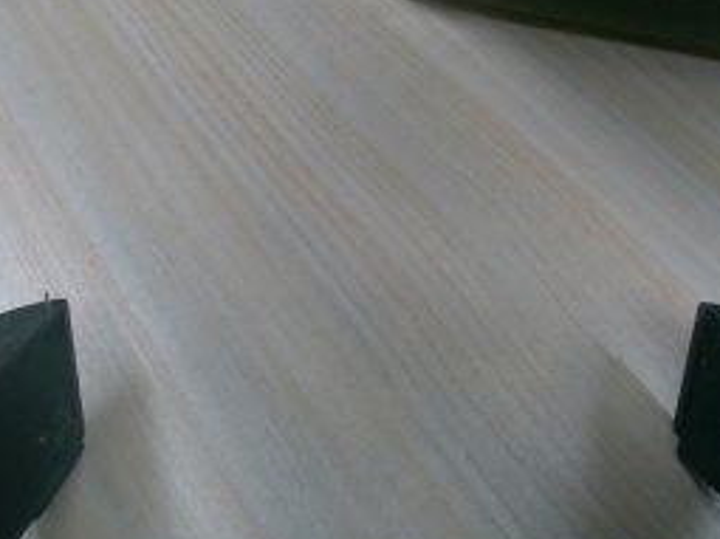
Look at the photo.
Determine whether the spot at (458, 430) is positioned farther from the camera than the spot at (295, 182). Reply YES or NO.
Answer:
NO.
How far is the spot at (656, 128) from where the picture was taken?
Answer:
About 12.8 cm.
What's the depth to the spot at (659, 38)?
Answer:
About 13.9 cm.
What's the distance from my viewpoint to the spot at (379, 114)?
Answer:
About 12.6 cm.
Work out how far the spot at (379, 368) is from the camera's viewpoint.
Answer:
About 10.1 cm.
